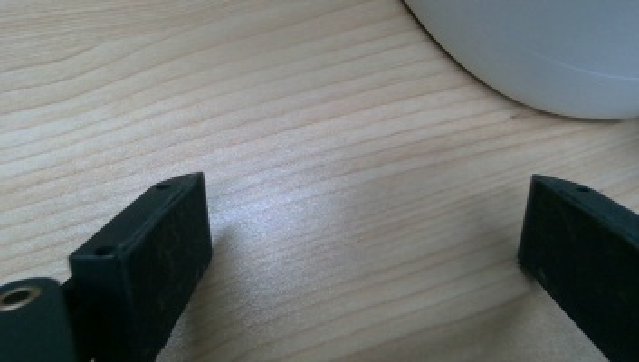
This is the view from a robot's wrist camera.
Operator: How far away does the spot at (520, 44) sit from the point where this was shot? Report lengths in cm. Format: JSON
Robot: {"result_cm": 10.6}
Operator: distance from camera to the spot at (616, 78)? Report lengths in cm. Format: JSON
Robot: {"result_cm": 10.0}
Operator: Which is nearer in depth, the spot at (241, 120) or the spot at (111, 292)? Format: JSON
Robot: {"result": "spot at (111, 292)"}
